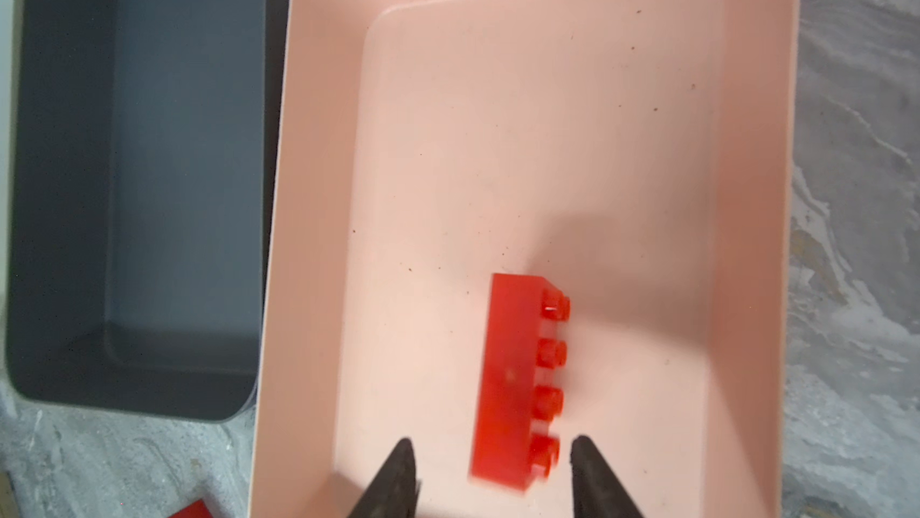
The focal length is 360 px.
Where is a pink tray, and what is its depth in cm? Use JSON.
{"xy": [504, 130], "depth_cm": 16.7}
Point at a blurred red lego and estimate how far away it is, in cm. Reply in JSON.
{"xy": [514, 381], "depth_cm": 11.9}
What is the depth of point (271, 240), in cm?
15.1
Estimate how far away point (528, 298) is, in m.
0.12
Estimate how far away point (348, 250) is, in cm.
18.7
